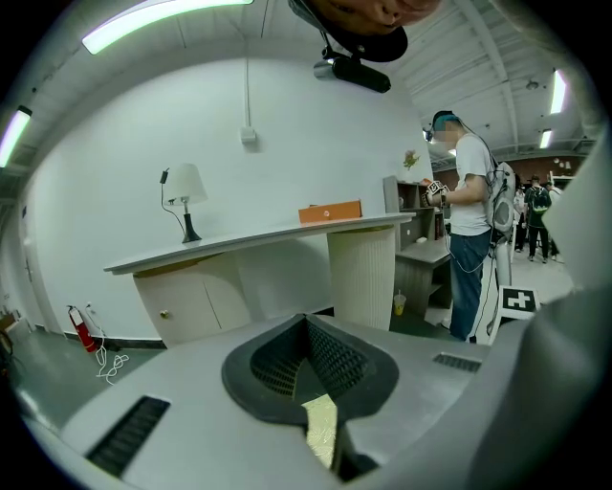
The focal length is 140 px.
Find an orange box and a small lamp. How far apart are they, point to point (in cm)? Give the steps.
Orange box: at (349, 210), depth ≈ 51.3 cm
Small lamp: at (184, 188), depth ≈ 50.1 cm
Offset in the image plane ≈ 70.3 cm
Depth offset = 51.3 − 50.1 = 1.2 cm
Distance = √(offset in the image plane² + depth offset²) = √(70.3² + 1.2²) = 70.3 cm
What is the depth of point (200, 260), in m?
0.360
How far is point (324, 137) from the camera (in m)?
0.872
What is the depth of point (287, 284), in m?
0.933
